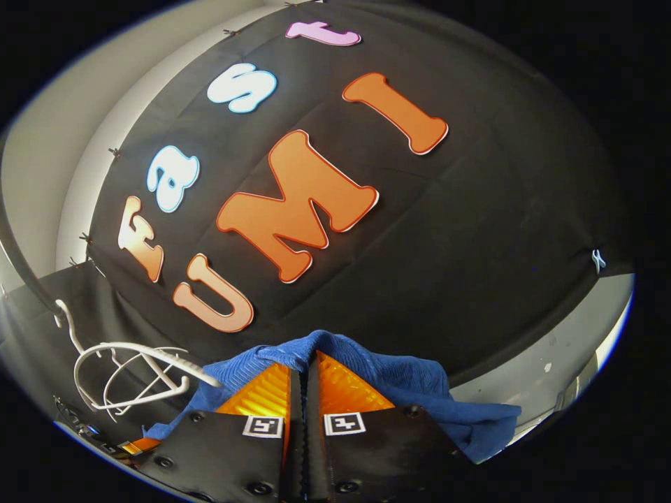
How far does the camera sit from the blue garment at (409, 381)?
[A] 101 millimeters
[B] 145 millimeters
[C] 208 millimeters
[B] 145 millimeters
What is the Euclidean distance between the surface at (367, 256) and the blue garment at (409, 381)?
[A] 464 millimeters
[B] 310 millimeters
[A] 464 millimeters
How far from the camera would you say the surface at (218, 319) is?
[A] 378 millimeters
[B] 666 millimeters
[B] 666 millimeters
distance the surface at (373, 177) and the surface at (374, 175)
7 millimeters.
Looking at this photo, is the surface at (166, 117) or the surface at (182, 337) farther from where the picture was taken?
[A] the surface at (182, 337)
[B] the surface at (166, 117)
[A] the surface at (182, 337)
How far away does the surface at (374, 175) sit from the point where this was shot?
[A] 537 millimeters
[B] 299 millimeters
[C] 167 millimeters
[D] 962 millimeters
[A] 537 millimeters
